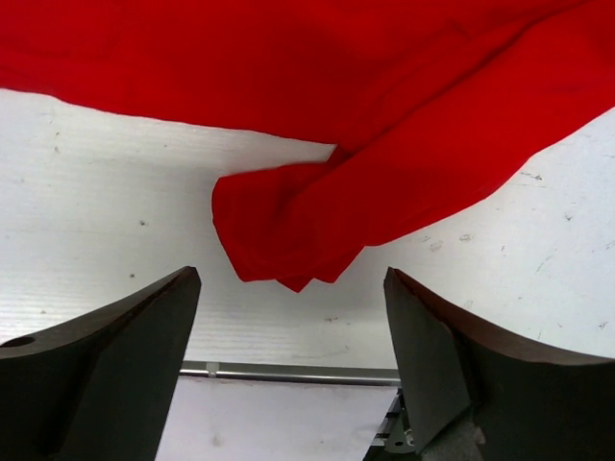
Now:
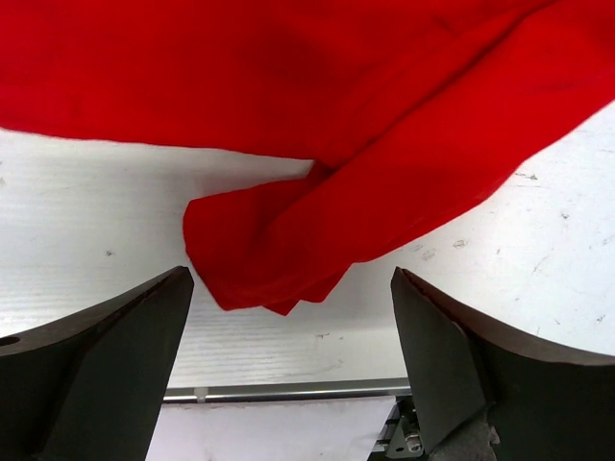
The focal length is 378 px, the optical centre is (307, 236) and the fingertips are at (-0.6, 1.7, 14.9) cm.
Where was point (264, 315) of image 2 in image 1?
[278, 291]
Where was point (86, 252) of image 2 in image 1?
[122, 220]
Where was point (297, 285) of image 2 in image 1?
[311, 262]
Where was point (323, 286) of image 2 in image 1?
[335, 267]
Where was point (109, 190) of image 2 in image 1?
[148, 164]
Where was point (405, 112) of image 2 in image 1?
[418, 107]
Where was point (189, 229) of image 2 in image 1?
[217, 202]
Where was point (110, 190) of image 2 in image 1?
[149, 164]
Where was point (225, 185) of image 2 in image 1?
[252, 165]
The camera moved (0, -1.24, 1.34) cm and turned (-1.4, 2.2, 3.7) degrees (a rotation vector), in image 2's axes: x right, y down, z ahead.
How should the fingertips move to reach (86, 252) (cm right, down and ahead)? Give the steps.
Same point in image 1: (122, 220)
Lens distortion: small
With the camera's turn undone = (122, 220) rotated by (1.4, -2.2, -3.7) degrees = (103, 223)
Parallax in y = 223 - 252 = -29 px
Pixels from centre = 223 - 236 = -13 px
Depth = (focal length * move down - pixels from centre * move ahead) / parallax = (378 * (-1.24) - (-13) * 1.34) / (-29) = (-468.72 - (-17.42)) / (-29) = -451.3 / (-29) = 15.6 cm
Right of the camera = (x - centre x) * depth / focal length = (86 - 307) * 15.6 / 378 = -9.1 cm
Down from the camera = (y - centre y) * depth / focal length = (252 - 236) * 15.6 / 378 = 0.7 cm
Offset = (right, down, depth) - fingertips = (-9.1, 0.7, 15.6) - (-0.6, 1.7, 14.9) = (-8.5, -1.0, 0.7) cm
Between the fingers? no
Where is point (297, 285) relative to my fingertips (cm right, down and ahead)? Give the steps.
Same point in image 1: (311, 262)
Lens distortion: small
With the camera's turn undone = (311, 262) rotated by (1.4, -2.2, -3.7) degrees = (298, 253)
Parallax in y = 253 - 285 = -32 px
Pixels from centre = 253 - 236 = 17 px
Depth = (focal length * move down - pixels from centre * move ahead) / parallax = (378 * (-1.24) - 17 * 1.34) / (-32) = (-468.72 - 22.78) / (-32) = -491.5 / (-32) = 15.4 cm
Right of the camera = (x - centre x) * depth / focal length = (297 - 307) * 15.4 / 378 = -0.4 cm
Down from the camera = (y - centre y) * depth / focal length = (285 - 236) * 15.4 / 378 = 2.0 cm
Offset = (right, down, depth) - fingertips = (-0.4, 2.0, 15.4) - (-0.6, 1.7, 14.9) = (0.2, 0.3, 0.5) cm
Between the fingers? yes
